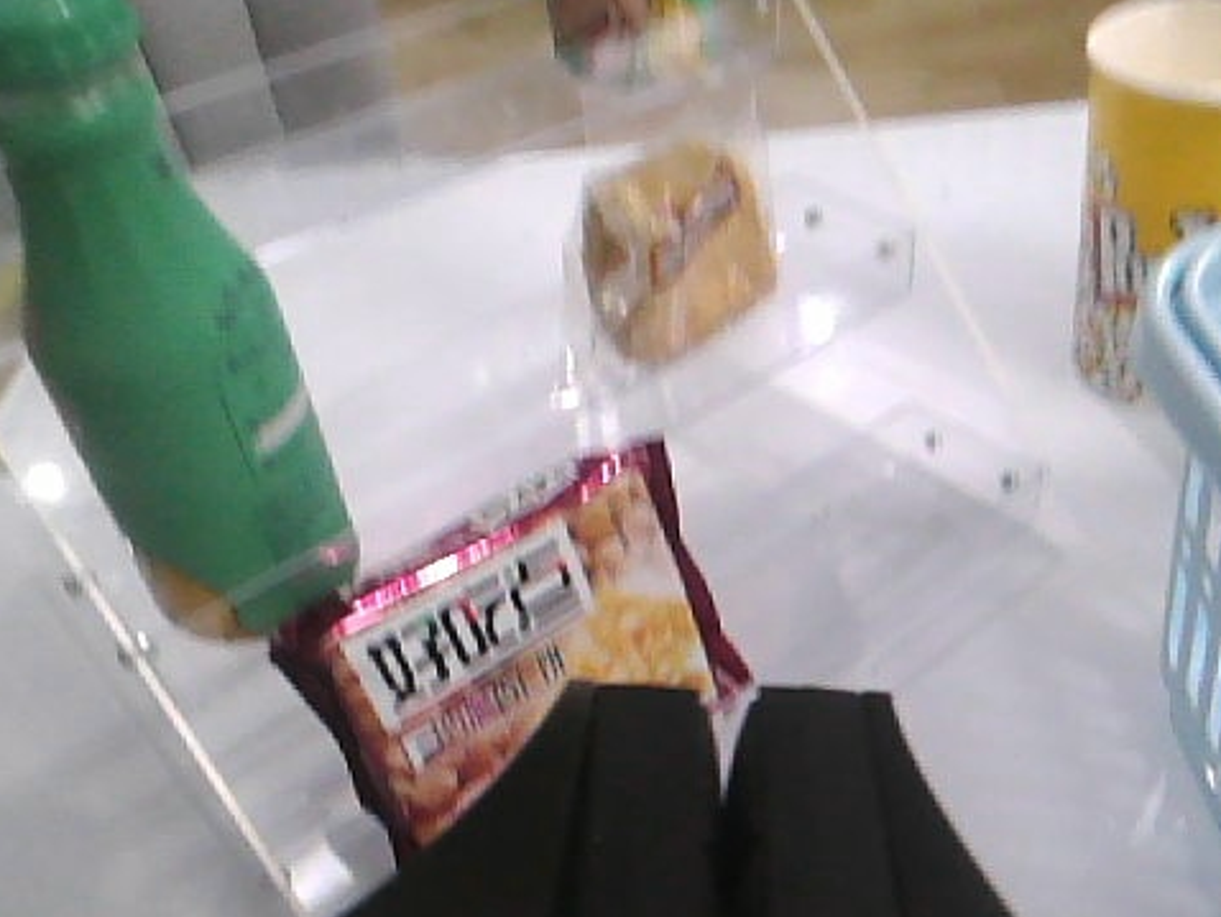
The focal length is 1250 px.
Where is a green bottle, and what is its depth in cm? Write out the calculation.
Position in the image: (157, 343)
Opposite edges: (28, 351), (241, 246)
Span in pixels = sqrt((241 - 28)^2 + (351 - 246)^2) = 237 px
Actual span ≈ 6.1 cm
Distance from the camera = focal length * actual span / span in pixels = 1250 * 6.1 / 237 = 32.2 cm
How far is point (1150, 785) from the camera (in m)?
0.46
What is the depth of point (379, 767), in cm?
38.3
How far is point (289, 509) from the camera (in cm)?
37.9
